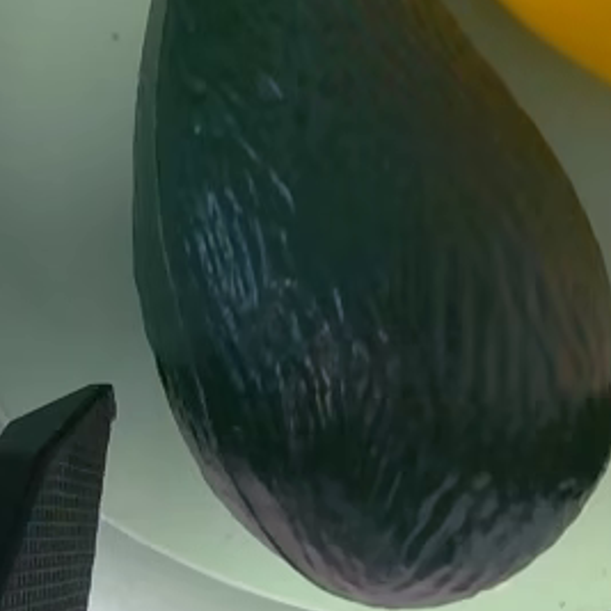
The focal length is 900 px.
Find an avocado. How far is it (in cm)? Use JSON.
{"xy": [371, 227], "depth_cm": 9.7}
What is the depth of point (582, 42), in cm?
12.7
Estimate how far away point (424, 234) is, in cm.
9.8
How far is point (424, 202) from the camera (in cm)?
9.8
